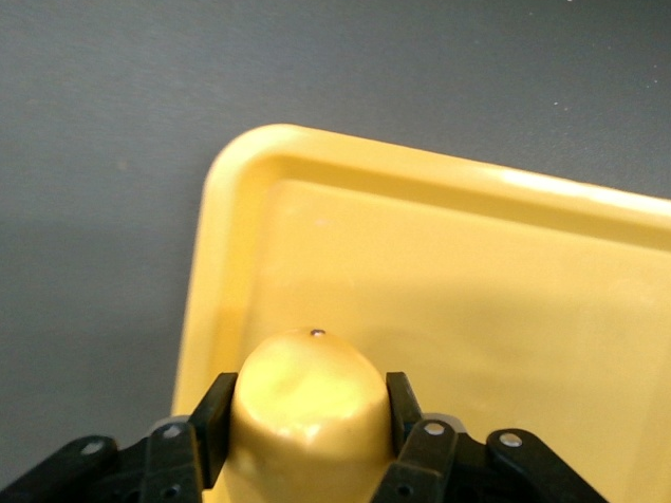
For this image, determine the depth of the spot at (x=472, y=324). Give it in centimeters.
about 23 cm
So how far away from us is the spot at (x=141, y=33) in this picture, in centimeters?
about 22 cm
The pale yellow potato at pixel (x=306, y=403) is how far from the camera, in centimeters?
about 13 cm
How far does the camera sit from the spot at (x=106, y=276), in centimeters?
about 23 cm
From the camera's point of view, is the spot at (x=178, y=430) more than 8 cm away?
yes
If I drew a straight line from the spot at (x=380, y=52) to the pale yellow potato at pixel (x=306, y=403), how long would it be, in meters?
about 0.18 m
